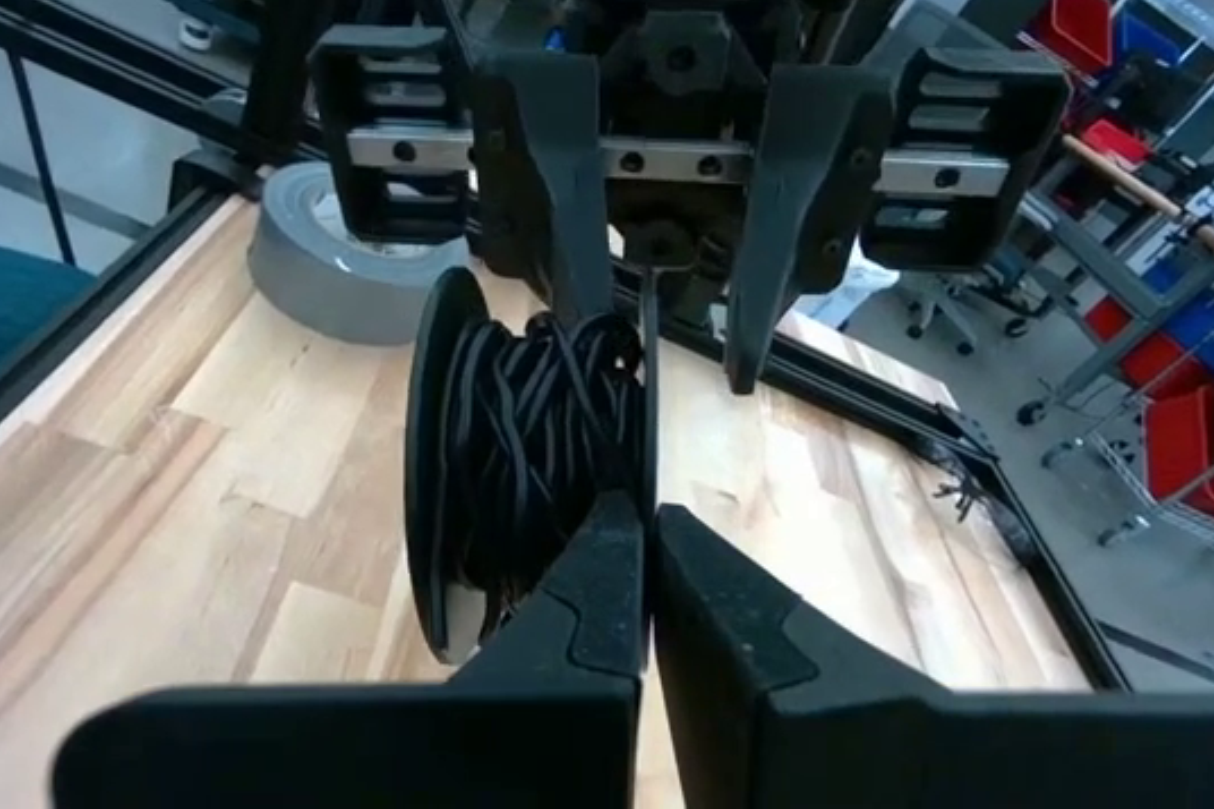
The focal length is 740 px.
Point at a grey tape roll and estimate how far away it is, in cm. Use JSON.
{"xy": [349, 286], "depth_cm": 43.2}
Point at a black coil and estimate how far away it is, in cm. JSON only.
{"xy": [544, 390], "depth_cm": 12.0}
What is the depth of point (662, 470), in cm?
51.0
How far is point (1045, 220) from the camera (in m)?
3.277
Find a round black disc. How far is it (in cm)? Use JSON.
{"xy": [429, 560], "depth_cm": 11.7}
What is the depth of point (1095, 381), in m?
3.175
